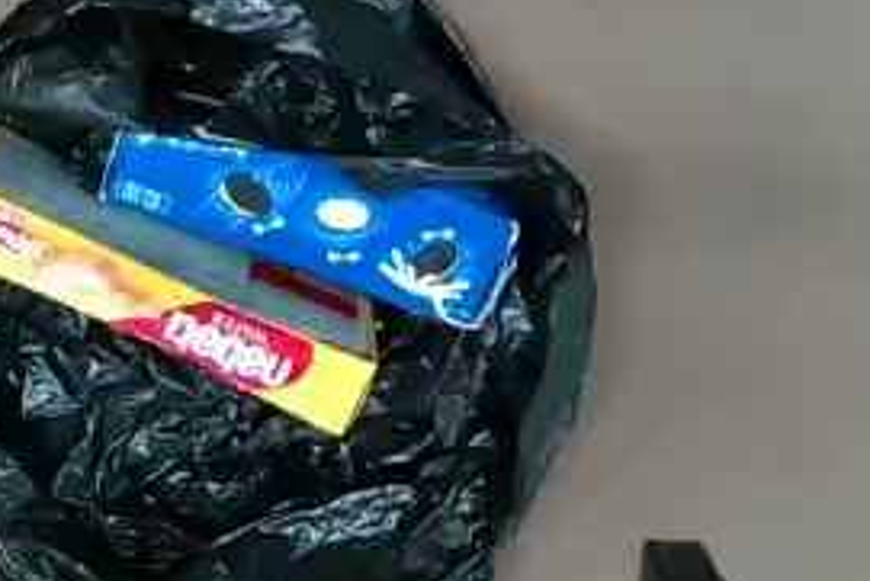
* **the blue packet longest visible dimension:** 17.6 cm
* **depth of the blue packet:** 53.7 cm
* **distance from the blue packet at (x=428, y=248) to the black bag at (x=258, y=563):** 19.7 cm
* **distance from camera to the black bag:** 61.7 cm
